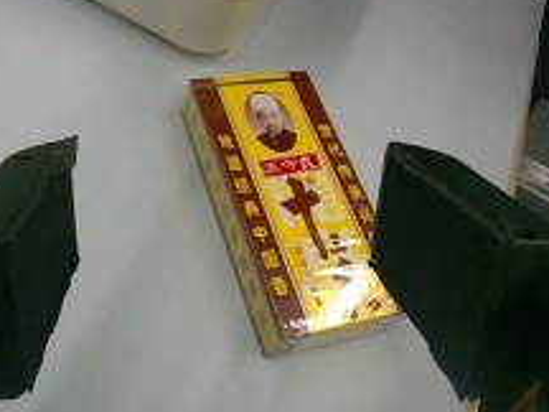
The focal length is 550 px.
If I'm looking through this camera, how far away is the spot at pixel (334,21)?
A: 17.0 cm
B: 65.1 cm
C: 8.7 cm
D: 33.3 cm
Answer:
D
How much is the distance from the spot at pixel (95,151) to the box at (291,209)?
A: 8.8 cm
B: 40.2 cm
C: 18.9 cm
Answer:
A
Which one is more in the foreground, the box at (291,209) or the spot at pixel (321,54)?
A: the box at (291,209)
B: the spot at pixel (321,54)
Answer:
A
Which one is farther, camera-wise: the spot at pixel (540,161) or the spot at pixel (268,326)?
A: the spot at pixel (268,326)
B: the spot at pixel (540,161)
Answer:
B
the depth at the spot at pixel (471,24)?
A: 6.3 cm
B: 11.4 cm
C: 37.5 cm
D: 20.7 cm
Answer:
C
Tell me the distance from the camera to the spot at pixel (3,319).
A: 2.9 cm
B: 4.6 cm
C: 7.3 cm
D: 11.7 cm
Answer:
C
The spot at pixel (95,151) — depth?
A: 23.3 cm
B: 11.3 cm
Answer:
A
